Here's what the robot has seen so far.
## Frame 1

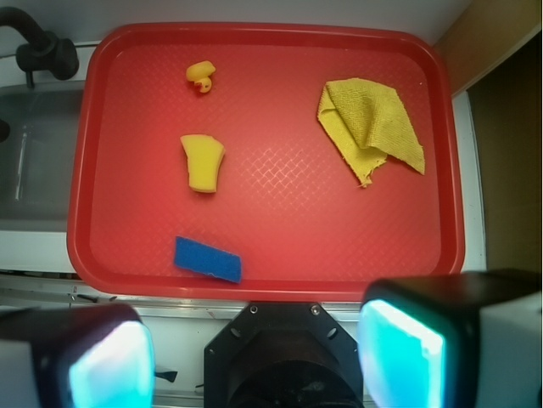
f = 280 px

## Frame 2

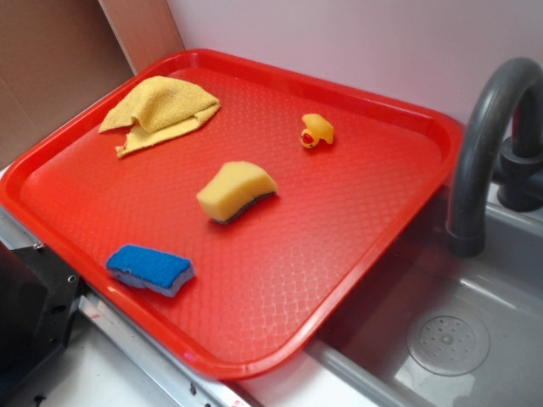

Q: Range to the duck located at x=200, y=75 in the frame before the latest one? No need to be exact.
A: 0.30 m
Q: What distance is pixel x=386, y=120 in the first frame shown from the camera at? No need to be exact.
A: 0.28 m
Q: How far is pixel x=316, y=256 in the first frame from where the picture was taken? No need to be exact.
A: 0.30 m
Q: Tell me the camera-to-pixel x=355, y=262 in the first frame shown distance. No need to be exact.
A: 0.30 m
